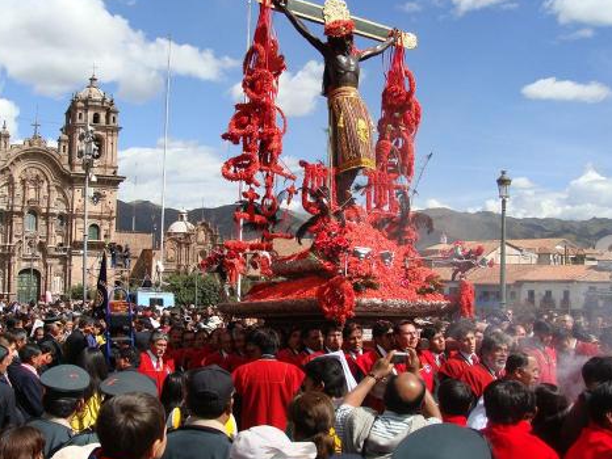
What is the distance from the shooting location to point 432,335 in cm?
936

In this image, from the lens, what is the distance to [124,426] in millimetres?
3308

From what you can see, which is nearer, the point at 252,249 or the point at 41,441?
the point at 41,441

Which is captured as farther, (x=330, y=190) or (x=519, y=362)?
(x=330, y=190)

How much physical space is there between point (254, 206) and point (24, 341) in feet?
16.3

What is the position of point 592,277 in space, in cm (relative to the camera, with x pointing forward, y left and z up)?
(5325, -1903, -317)

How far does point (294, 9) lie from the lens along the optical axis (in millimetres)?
13640

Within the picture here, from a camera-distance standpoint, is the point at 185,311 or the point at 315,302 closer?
the point at 315,302

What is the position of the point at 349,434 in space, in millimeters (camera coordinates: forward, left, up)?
(4772, -263, -1232)

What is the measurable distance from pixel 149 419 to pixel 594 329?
1307cm

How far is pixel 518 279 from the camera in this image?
56262 mm

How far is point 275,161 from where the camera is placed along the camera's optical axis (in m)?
13.5

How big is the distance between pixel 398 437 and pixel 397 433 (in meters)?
0.03

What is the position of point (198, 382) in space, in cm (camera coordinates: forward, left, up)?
(451, 61, -87)

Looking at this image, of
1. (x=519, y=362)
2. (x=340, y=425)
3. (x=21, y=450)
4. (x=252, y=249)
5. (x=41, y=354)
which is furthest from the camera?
(x=252, y=249)

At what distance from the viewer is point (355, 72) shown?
43.9 ft

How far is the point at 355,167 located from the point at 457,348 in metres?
5.33

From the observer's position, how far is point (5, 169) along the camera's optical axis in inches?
2804

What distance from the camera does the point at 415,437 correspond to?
11.0ft

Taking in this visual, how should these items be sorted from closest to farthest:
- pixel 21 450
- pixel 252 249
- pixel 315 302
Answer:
pixel 21 450, pixel 315 302, pixel 252 249

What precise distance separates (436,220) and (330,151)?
3.38 metres

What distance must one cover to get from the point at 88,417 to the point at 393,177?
28.7 ft

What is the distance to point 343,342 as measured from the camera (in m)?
9.47
